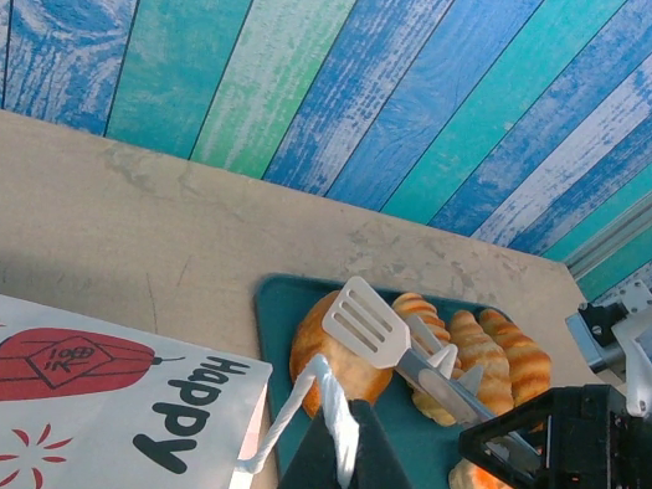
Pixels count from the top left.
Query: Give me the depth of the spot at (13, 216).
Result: 412 mm.
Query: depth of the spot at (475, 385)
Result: 358 mm.
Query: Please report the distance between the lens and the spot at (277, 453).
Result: 382 mm.
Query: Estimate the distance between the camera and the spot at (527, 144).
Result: 683 mm.
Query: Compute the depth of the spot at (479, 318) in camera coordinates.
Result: 627 mm.
